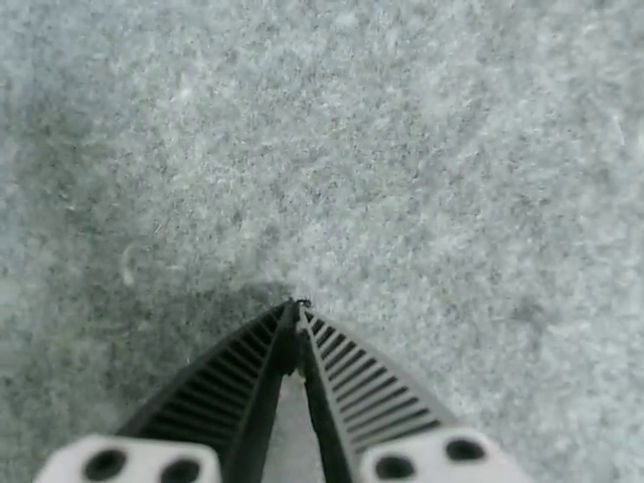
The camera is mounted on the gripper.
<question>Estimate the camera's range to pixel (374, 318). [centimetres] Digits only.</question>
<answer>13.1</answer>
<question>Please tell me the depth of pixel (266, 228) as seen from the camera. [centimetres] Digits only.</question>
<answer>13.8</answer>
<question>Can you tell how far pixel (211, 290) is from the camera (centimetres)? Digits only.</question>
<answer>14.0</answer>
